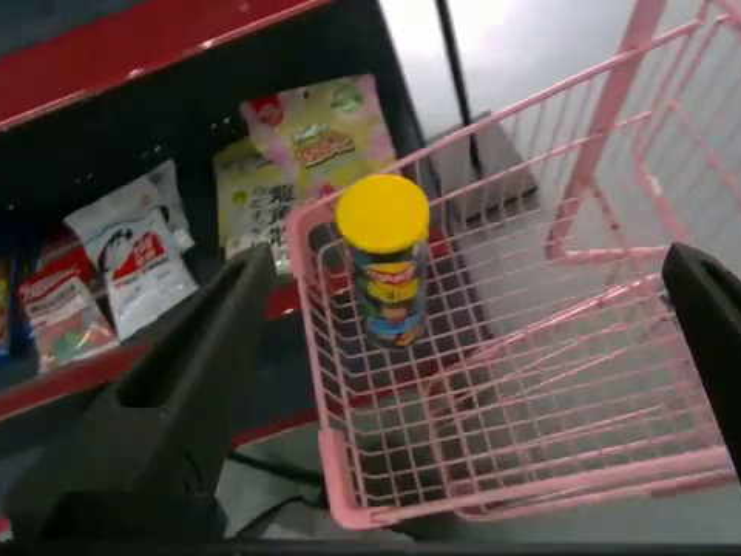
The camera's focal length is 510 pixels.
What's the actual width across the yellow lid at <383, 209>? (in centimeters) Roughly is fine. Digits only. 7
